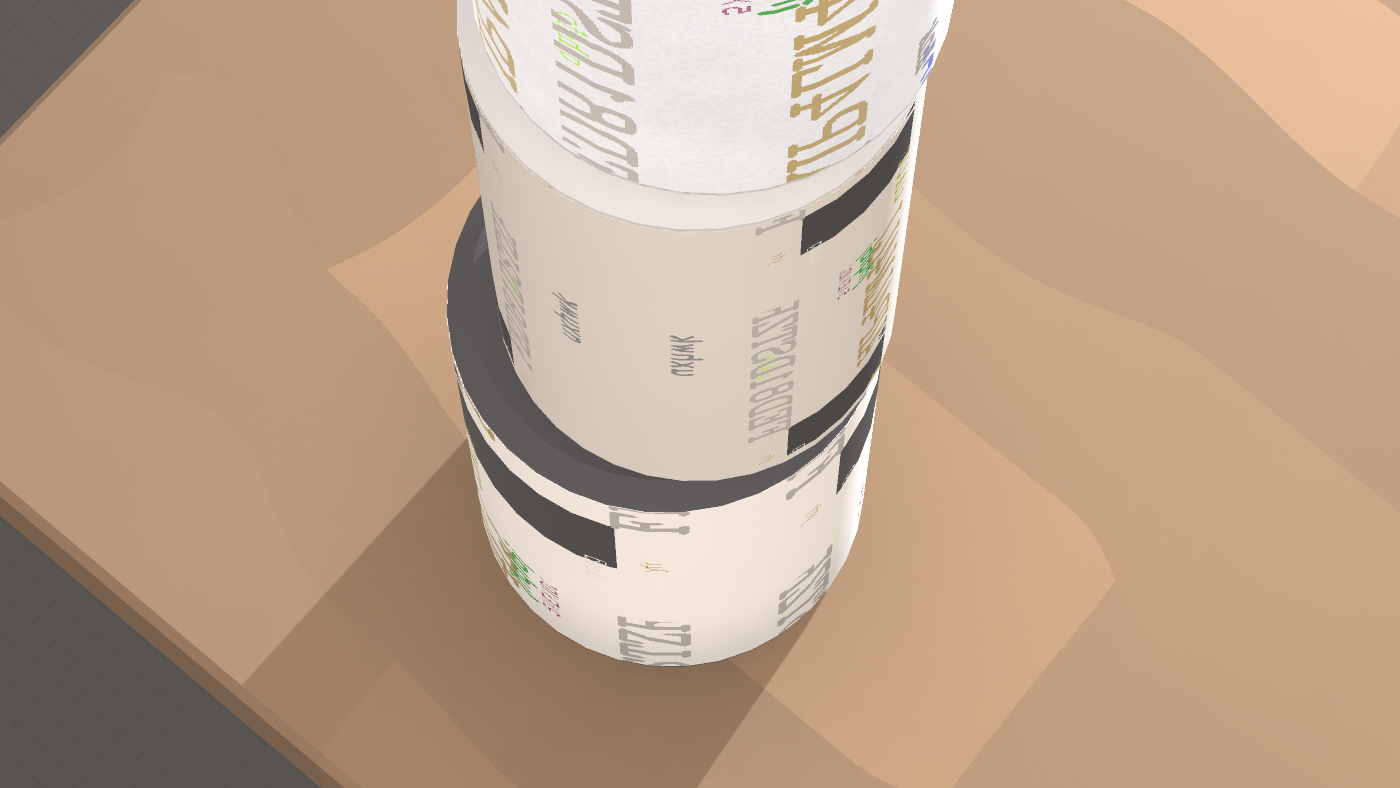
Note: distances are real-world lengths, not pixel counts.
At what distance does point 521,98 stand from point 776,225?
0.04 m

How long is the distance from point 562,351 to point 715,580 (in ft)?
0.33

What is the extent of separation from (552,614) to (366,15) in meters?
0.14

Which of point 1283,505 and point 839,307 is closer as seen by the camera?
point 839,307

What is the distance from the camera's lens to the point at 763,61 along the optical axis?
0.48m

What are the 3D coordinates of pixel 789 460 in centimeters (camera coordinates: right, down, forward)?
(1.5, 1.1, 64.0)

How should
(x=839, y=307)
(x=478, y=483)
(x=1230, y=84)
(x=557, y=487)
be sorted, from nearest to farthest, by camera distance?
(x=839, y=307)
(x=557, y=487)
(x=478, y=483)
(x=1230, y=84)

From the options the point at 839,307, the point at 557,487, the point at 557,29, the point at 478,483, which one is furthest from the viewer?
the point at 478,483

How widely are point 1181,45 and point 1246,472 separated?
0.09 metres

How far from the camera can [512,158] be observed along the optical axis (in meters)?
0.53

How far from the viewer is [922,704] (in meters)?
0.74

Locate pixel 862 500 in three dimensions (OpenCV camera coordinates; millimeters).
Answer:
(31, 20, 739)

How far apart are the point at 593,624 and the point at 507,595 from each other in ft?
0.11

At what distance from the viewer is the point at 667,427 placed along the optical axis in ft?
1.99

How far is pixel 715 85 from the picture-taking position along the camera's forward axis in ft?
1.58

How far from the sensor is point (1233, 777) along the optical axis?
733 mm

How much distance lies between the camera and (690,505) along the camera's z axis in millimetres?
639

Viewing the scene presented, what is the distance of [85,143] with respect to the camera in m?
0.77

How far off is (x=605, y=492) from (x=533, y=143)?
4.87 inches

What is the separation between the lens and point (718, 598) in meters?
0.69

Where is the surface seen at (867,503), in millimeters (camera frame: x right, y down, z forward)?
(32, 21, 750)

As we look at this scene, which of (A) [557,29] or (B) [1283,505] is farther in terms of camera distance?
(B) [1283,505]
